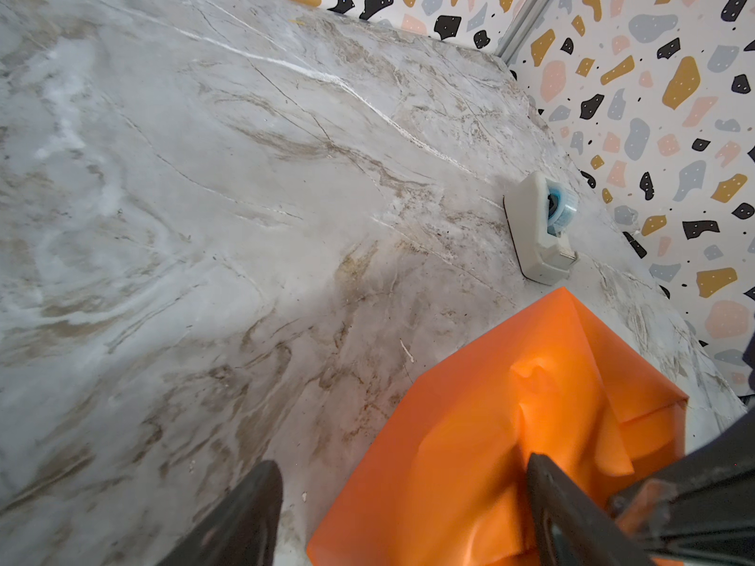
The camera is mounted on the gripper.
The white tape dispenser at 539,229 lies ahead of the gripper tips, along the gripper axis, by 275 mm.
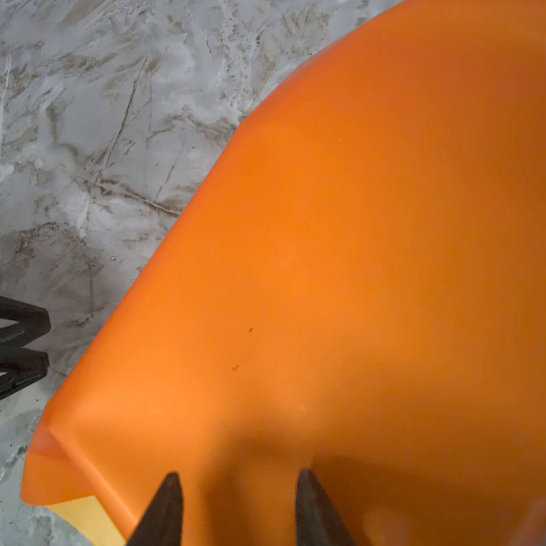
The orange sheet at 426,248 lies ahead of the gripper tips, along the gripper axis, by 28 mm.
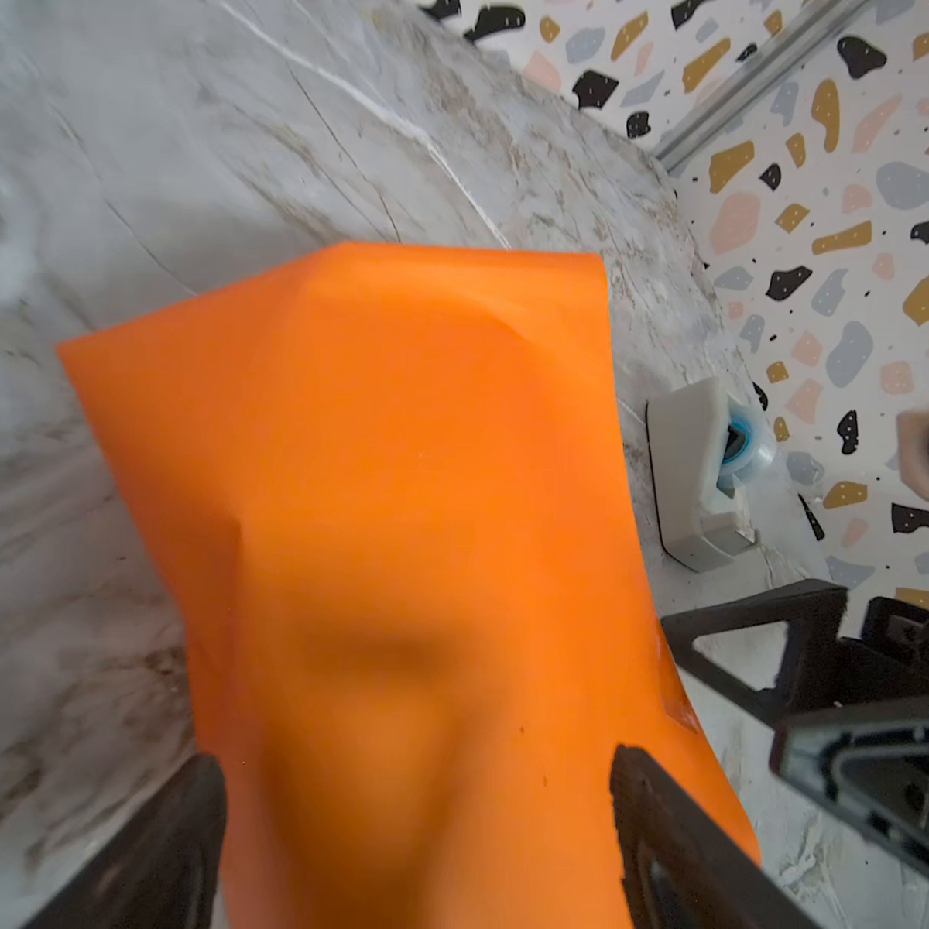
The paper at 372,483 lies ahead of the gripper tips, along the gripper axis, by 45 mm.
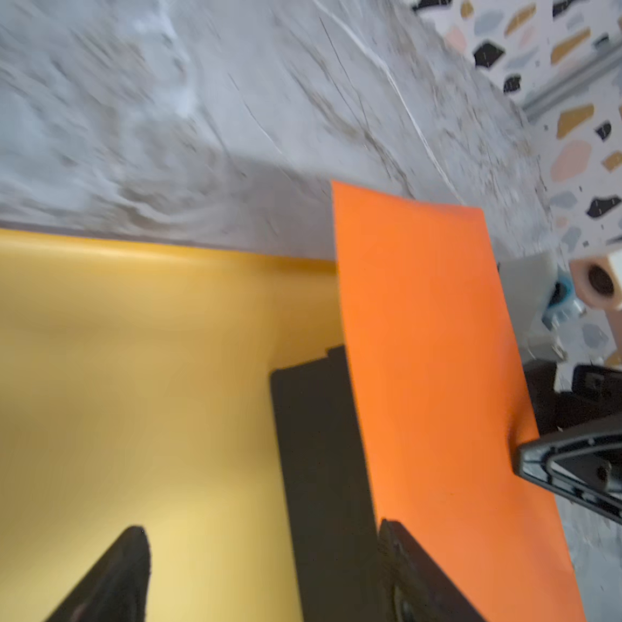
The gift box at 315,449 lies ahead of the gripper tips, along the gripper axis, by 65 mm.
